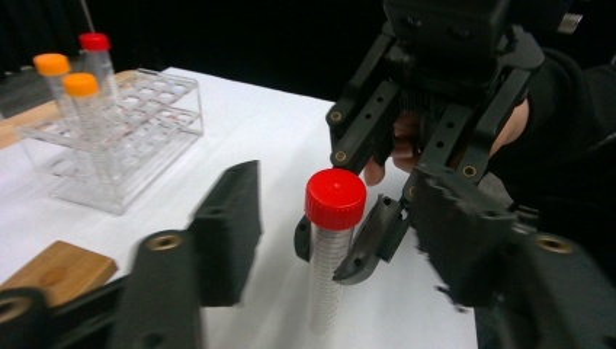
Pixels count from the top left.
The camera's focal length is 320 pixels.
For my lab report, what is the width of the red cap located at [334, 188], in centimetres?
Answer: 2.0 cm
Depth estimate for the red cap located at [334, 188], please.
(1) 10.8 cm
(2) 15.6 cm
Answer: 1
